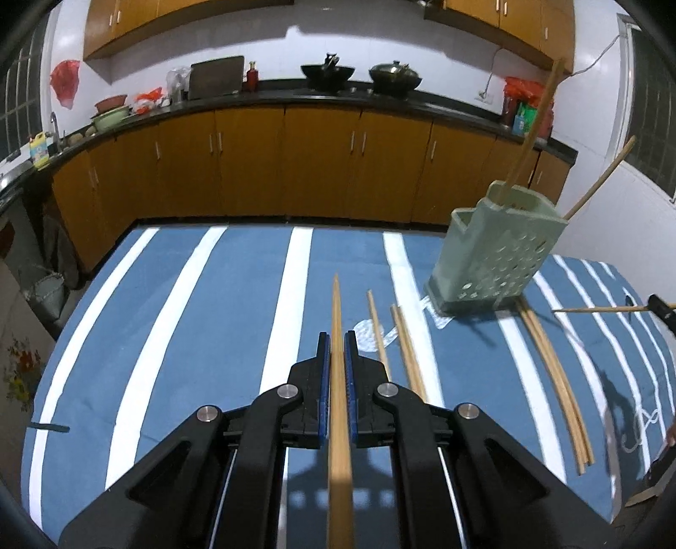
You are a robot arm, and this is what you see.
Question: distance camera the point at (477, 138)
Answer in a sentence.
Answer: Looking through the camera, the point at (477, 138) is about 46.3 in away.

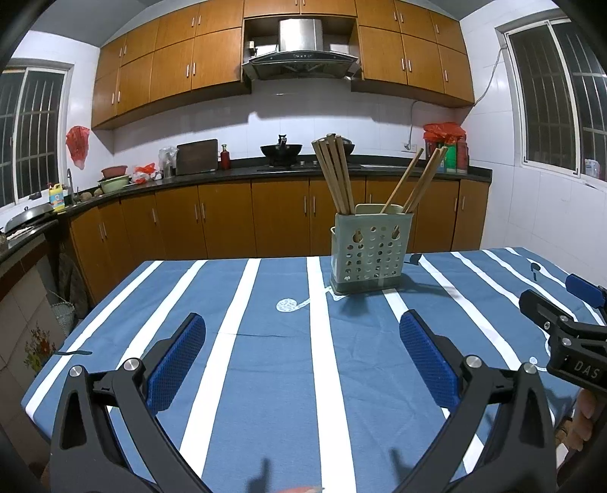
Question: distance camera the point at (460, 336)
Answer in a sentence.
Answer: Looking through the camera, the point at (460, 336) is about 10.6 in away.

